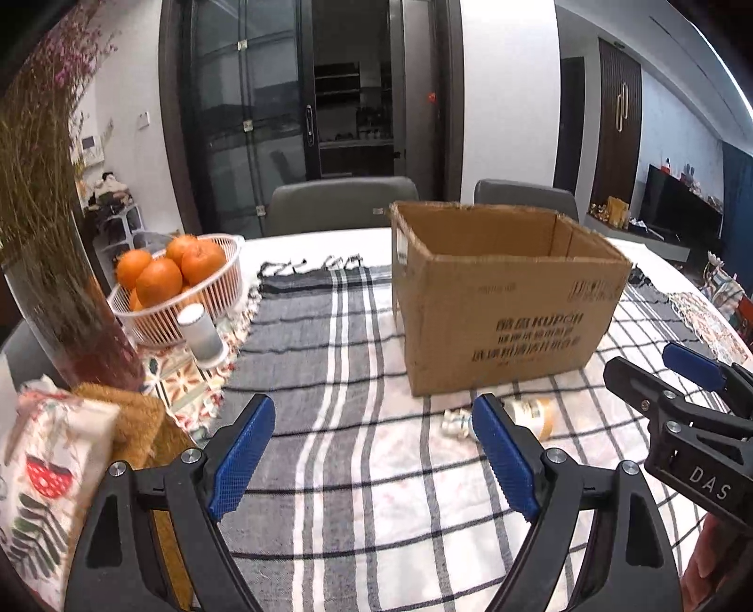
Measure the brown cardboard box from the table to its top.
approximately 15.0cm

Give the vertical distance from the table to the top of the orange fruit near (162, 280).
approximately 11.9cm

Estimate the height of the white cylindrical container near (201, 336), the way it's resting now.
approximately 7.0cm

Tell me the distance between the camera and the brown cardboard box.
approximately 20.6cm

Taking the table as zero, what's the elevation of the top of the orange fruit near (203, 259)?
approximately 11.1cm

